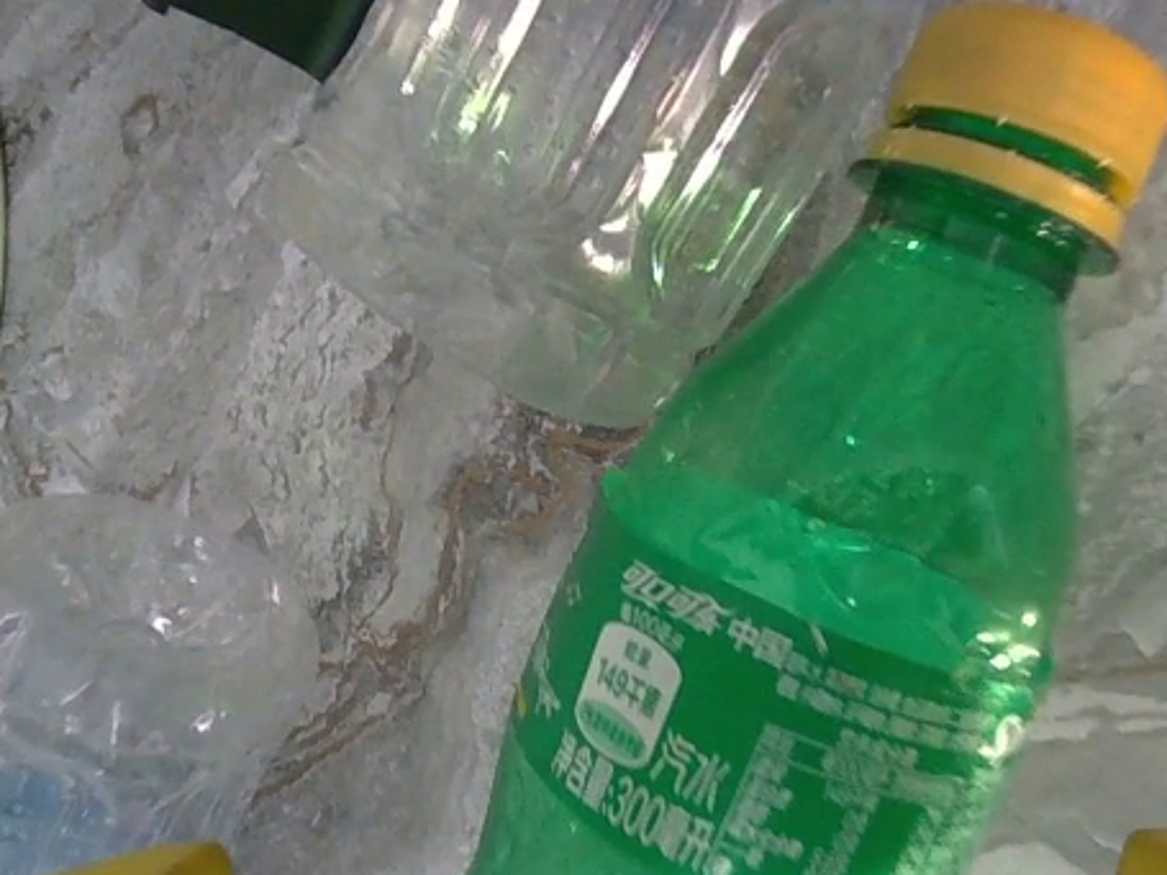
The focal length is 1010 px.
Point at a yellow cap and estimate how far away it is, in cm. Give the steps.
Pixel: (1037, 98)
Edges: (906, 62), (1154, 153)
Span in the image = √((1154 - 906)² + (153 - 62)²) = 264 px
True span ≈ 2.8 cm
Distance = focal length · true span / span in the image = 1010 · 2.8 / 264 = 10.7 cm
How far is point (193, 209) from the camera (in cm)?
21.4
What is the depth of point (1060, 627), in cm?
14.2
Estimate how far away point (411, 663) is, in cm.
19.2
